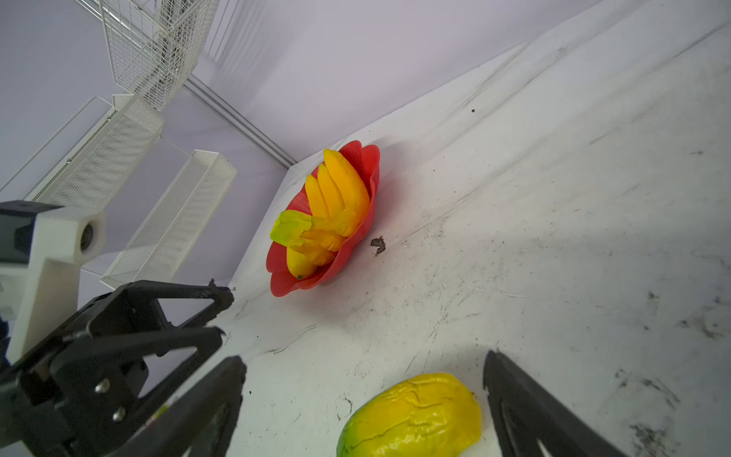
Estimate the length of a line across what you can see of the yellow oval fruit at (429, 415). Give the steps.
Actual size: about 9.0 cm
Edges: (352, 415), (481, 415)
Apparent size = 481 - 352 = 129 px
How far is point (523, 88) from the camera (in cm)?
29.2
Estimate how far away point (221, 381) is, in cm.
8.3
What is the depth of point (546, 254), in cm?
19.4
